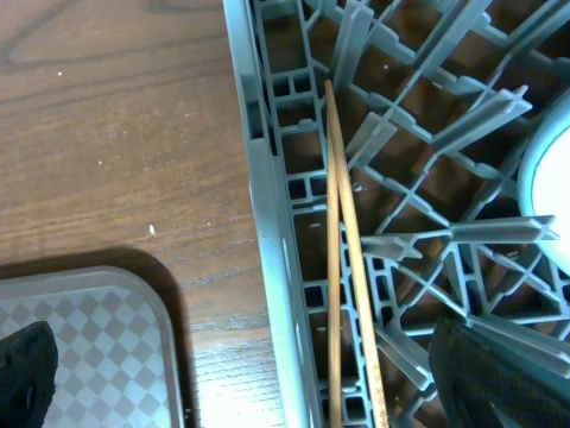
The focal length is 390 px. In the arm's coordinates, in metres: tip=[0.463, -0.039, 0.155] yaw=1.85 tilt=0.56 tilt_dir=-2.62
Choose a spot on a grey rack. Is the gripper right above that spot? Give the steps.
Grey rack: pixel (431, 263)
Going straight down, the gripper lands at: (271, 293)
Error right in the image ≈ 0.097 m
Error up in the image ≈ 0.021 m
Image right, in the arm's axes = (cos(yaw), sin(yaw)) = (cos(1.85), sin(1.85)) = (-0.276, 0.961)
Image up, in the arm's axes = (-sin(yaw), cos(yaw)) = (-0.961, -0.276)
Move = error right × image right + error up × image up = 0.097 × (-0.276, 0.961) + 0.021 × (-0.961, -0.276) = (-0.047, 0.087) m
New position = tip + move = (0.463, -0.039) + (-0.047, 0.087) = (0.416, 0.048) m
Length of the move = √((-0.047)² + 0.087²) = 0.099 m
Lined up (within 0.02 m)? 0.099 ≥ 0.02, so no
